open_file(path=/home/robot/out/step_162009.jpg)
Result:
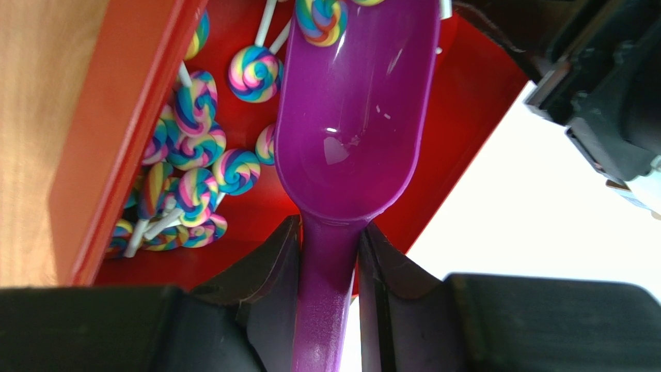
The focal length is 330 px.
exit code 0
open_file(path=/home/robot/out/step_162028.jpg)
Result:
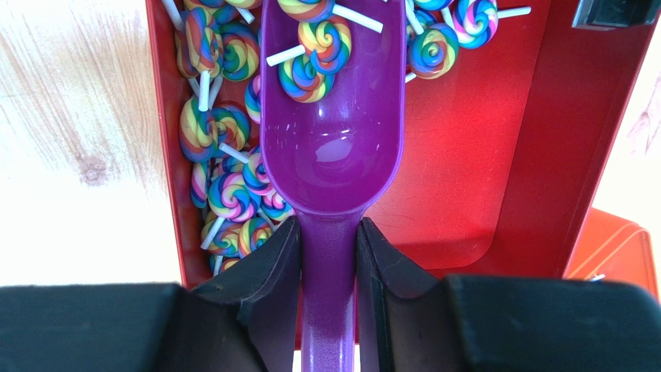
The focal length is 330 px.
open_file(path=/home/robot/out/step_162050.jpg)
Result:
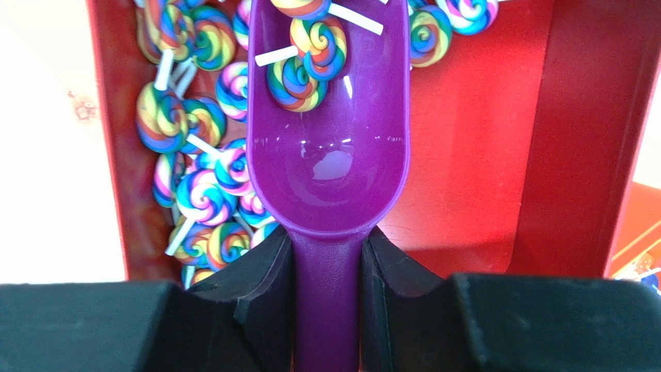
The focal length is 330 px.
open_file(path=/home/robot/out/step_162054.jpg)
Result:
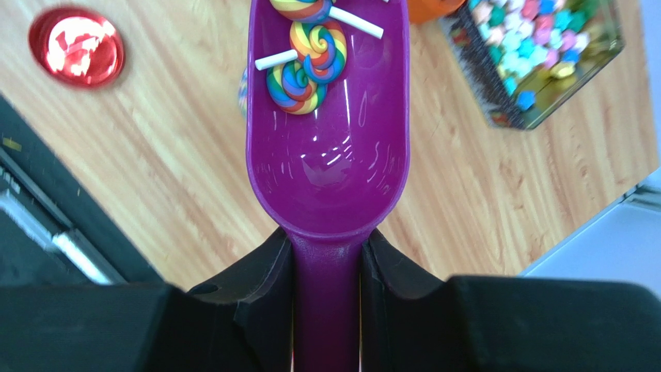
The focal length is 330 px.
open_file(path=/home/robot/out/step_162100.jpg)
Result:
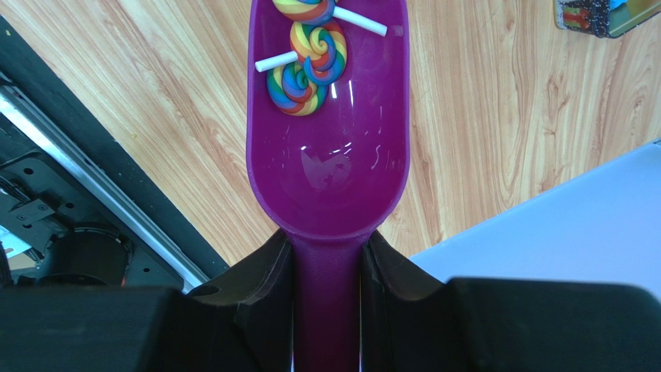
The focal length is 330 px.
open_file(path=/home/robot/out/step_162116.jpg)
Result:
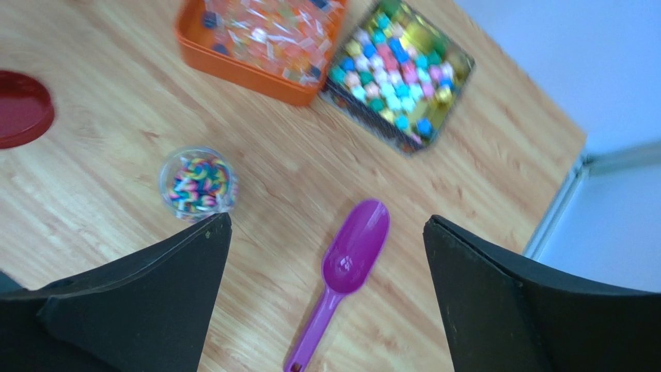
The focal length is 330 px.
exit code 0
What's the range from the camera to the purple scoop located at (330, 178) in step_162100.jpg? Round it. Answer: about 0.13 meters
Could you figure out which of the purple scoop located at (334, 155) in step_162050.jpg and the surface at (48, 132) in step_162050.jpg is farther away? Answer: the surface at (48, 132) in step_162050.jpg
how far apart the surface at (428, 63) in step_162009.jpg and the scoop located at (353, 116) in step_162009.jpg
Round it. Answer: about 0.03 meters
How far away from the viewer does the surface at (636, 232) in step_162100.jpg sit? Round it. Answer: about 0.46 meters
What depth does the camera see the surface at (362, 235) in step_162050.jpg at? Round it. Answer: about 0.11 meters
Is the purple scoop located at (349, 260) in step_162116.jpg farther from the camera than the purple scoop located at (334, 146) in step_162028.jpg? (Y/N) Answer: Y
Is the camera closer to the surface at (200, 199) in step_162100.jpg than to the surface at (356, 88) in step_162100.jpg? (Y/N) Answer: N
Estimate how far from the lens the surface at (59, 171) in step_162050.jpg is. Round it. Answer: about 0.16 meters
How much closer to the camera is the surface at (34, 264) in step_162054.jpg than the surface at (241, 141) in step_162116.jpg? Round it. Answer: 0.13 meters
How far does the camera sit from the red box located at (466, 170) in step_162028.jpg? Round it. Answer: about 0.23 meters
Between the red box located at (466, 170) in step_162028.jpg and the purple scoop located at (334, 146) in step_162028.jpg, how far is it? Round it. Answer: about 0.13 meters
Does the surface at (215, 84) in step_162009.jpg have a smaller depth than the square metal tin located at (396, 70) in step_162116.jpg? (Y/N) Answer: Y
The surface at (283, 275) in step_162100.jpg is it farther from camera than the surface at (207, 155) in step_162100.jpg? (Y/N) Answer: N
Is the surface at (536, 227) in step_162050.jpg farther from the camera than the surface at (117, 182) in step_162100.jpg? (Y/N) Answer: N
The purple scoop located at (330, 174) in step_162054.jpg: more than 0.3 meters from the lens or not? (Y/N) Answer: N
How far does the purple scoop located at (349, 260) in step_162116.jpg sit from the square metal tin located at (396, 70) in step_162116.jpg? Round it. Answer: about 0.29 meters
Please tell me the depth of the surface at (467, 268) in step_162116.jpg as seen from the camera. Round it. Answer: about 0.10 meters
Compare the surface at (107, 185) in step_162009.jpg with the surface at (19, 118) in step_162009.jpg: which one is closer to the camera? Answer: the surface at (107, 185) in step_162009.jpg
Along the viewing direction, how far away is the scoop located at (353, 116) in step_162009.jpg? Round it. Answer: about 0.12 meters
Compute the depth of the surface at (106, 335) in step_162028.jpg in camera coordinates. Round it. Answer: about 0.03 meters
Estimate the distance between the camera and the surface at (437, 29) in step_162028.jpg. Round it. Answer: about 0.16 meters
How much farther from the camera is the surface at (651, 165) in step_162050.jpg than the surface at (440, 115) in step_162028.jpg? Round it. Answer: 0.04 meters
